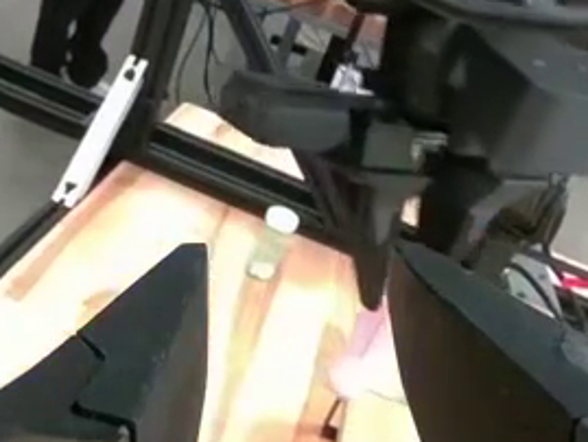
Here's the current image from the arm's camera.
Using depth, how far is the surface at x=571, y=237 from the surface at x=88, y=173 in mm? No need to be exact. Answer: 2717
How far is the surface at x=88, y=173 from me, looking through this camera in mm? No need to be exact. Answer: 611
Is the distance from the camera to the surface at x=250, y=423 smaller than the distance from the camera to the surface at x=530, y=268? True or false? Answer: True.
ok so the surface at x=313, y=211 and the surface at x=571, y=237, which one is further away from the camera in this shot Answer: surface at x=571, y=237
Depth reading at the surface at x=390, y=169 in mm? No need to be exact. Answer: 282
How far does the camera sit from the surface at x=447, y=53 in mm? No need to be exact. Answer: 270
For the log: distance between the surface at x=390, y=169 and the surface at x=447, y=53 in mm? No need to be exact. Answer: 49
